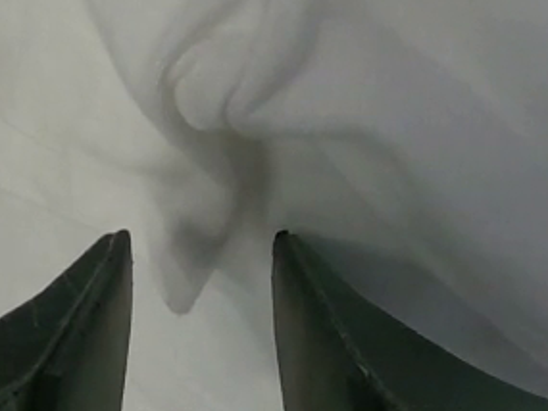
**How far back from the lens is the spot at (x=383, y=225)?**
Approx. 13.7cm.

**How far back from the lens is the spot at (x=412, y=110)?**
Approx. 12.1cm.

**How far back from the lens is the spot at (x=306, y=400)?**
Approx. 9.9cm.

